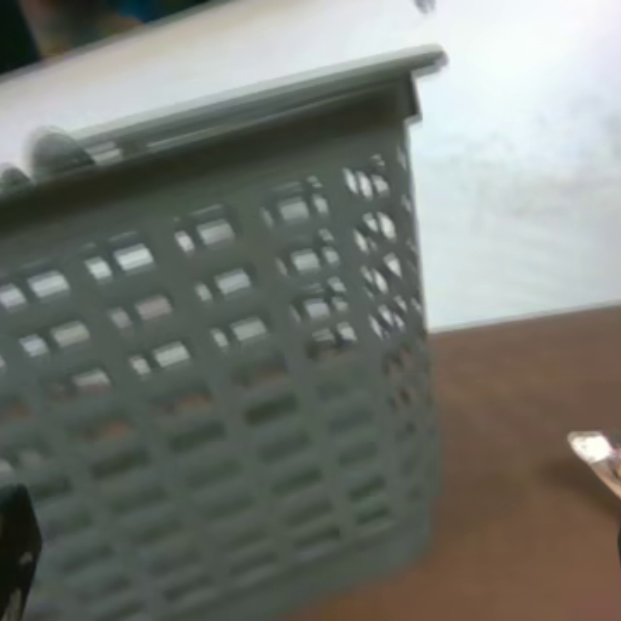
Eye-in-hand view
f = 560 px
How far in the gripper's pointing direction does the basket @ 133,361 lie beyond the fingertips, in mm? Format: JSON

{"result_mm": 128}

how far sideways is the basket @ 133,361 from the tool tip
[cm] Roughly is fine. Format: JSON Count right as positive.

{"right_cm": -8}

